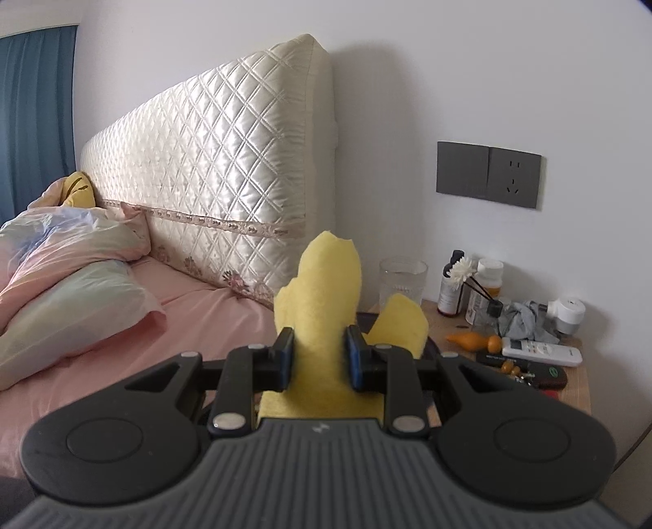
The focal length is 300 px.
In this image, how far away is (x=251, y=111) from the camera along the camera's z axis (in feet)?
1.61

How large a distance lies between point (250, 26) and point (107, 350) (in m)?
0.74

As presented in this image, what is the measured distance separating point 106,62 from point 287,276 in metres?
1.53

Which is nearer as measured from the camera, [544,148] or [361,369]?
[361,369]

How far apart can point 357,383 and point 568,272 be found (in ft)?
1.60

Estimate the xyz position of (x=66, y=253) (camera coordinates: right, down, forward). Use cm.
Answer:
(-58.1, -1.4, 52.5)

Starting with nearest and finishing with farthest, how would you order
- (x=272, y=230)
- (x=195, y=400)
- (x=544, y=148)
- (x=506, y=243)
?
1. (x=195, y=400)
2. (x=544, y=148)
3. (x=506, y=243)
4. (x=272, y=230)

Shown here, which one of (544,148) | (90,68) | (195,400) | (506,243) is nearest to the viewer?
(195,400)

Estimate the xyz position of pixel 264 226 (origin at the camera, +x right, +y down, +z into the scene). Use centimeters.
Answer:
(-10.6, -5.9, 54.2)

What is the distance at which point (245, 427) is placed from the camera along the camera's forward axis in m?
0.06

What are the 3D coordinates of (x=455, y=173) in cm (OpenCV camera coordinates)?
(21.2, -13.9, 46.2)

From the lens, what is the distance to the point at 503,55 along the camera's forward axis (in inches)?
13.44

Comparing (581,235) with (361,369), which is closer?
(361,369)

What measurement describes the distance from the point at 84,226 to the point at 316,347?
0.96 m

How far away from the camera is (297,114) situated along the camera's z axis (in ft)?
1.55

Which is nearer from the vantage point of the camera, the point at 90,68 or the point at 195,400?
the point at 195,400

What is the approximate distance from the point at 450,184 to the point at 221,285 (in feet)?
1.70

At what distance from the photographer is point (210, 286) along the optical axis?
696mm

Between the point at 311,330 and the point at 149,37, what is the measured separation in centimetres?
124.5

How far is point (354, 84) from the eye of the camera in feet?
1.64

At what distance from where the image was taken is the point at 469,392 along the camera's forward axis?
0.07 m

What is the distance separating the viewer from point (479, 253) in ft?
1.59

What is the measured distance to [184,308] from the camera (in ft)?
1.82
